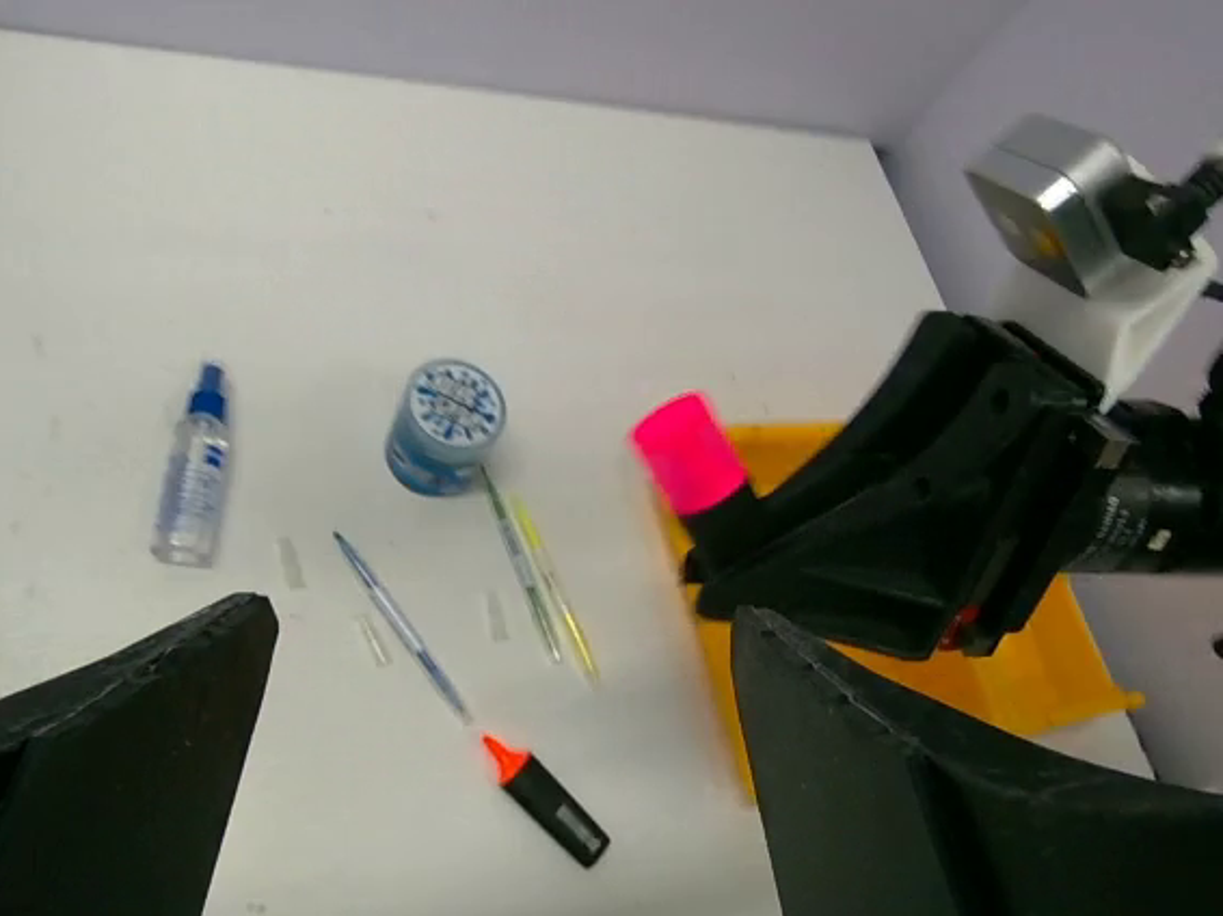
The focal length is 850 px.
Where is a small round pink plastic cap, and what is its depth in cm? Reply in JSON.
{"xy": [688, 452], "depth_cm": 26.5}
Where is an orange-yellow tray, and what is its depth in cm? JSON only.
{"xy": [1042, 681], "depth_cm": 69.6}
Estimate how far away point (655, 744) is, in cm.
55.7
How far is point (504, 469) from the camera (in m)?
0.599
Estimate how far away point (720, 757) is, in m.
0.570
